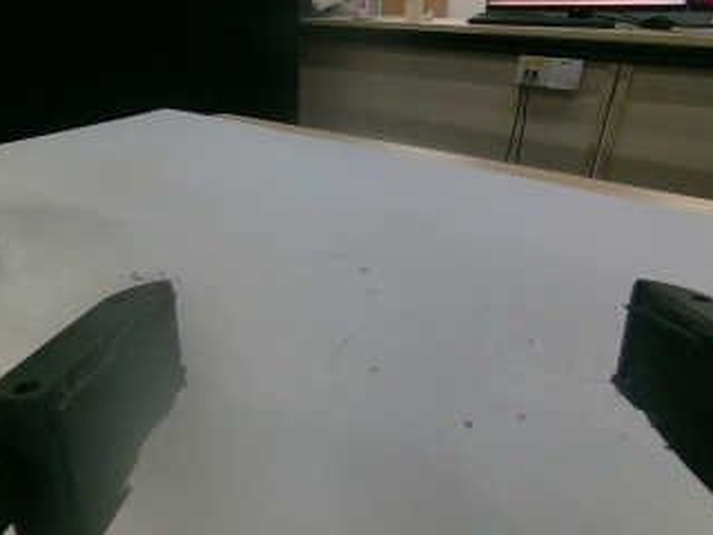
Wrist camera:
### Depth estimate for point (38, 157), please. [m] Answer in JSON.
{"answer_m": 0.472}

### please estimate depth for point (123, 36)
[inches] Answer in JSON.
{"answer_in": 35.7}

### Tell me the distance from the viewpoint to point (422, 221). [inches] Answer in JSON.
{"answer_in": 13.9}

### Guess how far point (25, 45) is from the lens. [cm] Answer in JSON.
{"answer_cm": 76.7}

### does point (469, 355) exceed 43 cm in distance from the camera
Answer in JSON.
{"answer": false}

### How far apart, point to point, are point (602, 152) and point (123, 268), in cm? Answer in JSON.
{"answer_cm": 140.9}

